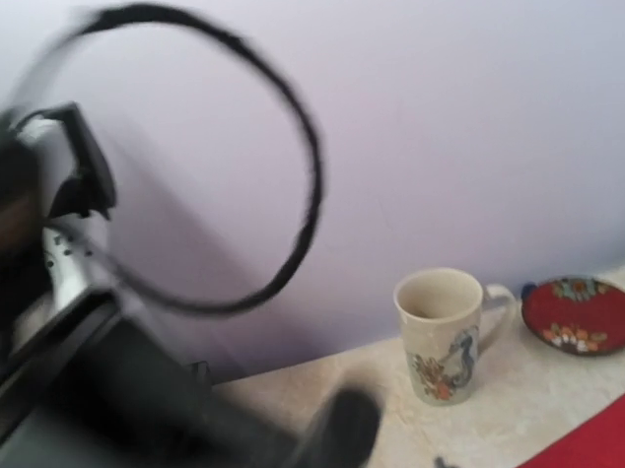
How far into the scene is the surface at [582, 422], counting from the camera? Use a full sentence.
The range from the camera to the surface at [582, 422] is 0.49 m.
So is the surface at [408, 254] further from the camera than 1.6 m, would you say? Answer yes or no.
No
Report the depth value at the surface at [339, 101]. Use a full sentence.
The z-distance from the camera to the surface at [339, 101] is 0.57 m.
Please report the distance between the lens and the surface at [25, 159]. Answer in a sentence.
The distance between the camera and the surface at [25, 159] comes out to 0.11 m.
How far does the surface at [399, 421] lie from the point of view of this shot? Use a full sentence.
In this image, the depth of the surface at [399, 421] is roughly 0.55 m.
Do you think the surface at [399, 412] or the surface at [212, 401] is closer to the camera? Use a full sentence.
In this photo, of the surface at [399, 412] and the surface at [212, 401], the one closer to the camera is the surface at [212, 401].
